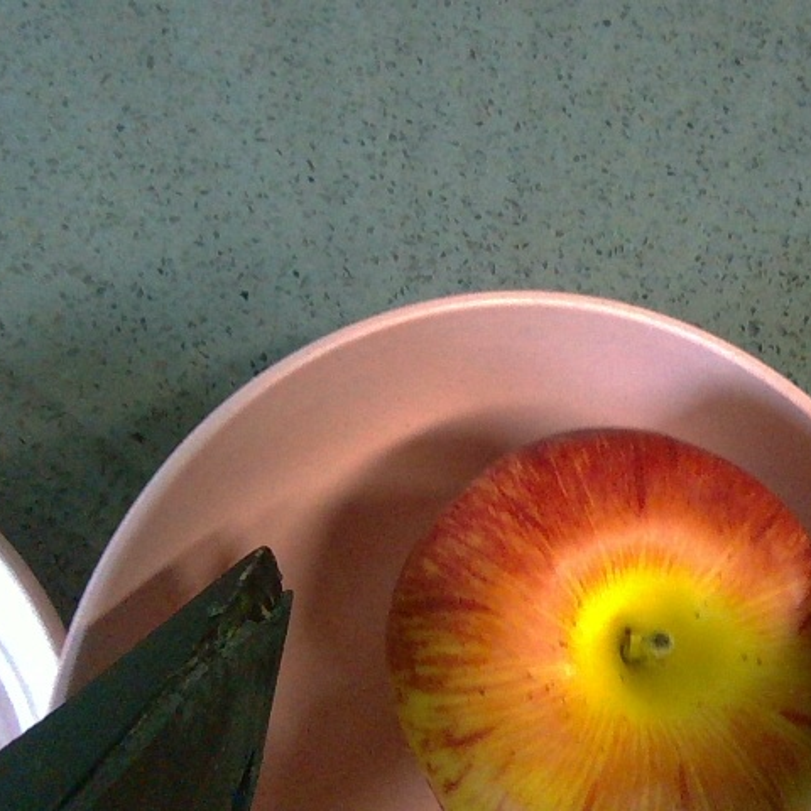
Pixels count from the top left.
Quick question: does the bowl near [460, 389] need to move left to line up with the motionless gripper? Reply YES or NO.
NO
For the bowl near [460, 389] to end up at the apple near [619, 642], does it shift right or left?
right
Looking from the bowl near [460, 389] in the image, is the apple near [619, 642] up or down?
down
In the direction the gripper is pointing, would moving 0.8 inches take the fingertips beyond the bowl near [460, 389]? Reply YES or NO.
NO
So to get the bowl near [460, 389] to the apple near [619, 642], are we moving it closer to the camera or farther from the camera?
closer
